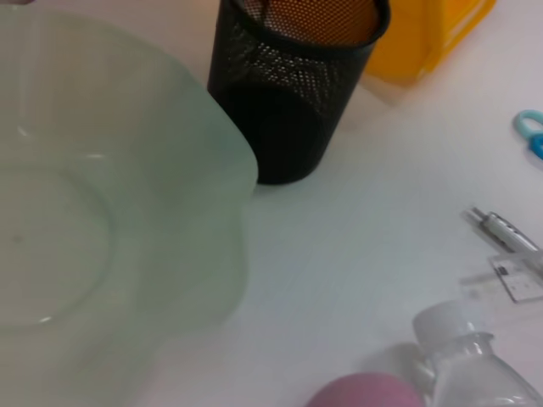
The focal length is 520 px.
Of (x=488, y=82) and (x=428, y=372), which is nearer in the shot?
(x=428, y=372)

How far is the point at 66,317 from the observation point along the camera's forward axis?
241mm

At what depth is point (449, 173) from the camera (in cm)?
34.7

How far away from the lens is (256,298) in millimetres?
268

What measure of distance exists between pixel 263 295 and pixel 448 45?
0.21 m

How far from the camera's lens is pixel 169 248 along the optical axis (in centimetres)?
26.6

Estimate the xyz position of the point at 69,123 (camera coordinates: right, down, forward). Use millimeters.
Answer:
(-108, -45, 287)

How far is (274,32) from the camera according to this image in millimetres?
227

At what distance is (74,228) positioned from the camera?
0.873 feet

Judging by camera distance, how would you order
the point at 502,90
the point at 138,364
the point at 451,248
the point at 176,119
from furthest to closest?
the point at 502,90 > the point at 451,248 > the point at 176,119 > the point at 138,364

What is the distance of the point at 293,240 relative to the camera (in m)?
0.29

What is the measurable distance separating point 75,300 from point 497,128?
0.31 meters

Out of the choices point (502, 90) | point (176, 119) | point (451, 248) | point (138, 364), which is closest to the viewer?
point (138, 364)

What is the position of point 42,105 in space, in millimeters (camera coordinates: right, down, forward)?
(-120, -54, 280)

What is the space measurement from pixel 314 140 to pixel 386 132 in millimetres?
86

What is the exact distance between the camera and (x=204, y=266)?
0.27m

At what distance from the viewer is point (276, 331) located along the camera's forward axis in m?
0.26

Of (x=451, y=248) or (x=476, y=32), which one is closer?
(x=451, y=248)

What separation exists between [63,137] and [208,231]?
0.328ft

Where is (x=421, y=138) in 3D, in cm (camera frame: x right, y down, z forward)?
(10.8, -4.7, 36.0)

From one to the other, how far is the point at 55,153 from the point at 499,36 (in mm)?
374

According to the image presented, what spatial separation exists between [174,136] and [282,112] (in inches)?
2.27

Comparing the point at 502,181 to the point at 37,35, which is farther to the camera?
the point at 502,181
